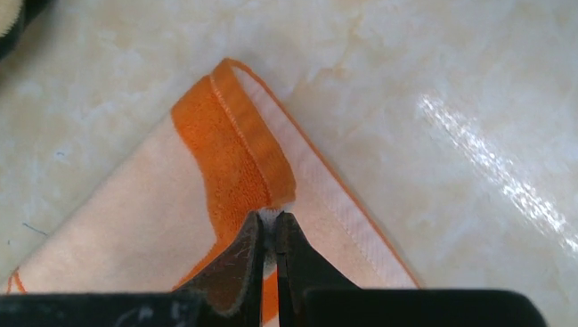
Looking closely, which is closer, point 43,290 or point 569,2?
point 569,2

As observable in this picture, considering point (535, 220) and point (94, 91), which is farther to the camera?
point (94, 91)

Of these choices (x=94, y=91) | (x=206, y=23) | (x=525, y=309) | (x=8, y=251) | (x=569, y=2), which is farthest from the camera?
(x=8, y=251)

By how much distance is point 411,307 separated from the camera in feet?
0.109

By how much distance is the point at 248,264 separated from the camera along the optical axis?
9.1 cm

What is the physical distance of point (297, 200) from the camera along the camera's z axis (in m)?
0.243

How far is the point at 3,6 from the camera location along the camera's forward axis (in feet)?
0.758

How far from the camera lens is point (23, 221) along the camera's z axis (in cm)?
30.2

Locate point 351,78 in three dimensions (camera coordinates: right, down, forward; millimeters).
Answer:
(38, -51, 235)

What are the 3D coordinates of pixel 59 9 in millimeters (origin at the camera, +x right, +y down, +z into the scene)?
(-171, -115, 283)

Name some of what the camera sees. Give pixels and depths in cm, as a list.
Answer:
- towel (158,208): 25.7 cm

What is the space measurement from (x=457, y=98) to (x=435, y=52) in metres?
0.030

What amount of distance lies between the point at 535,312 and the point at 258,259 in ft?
0.224

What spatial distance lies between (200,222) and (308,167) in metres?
0.079

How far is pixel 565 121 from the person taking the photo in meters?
0.209

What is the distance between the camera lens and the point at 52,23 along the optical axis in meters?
0.285

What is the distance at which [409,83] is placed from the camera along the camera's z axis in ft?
0.744

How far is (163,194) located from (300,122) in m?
0.103
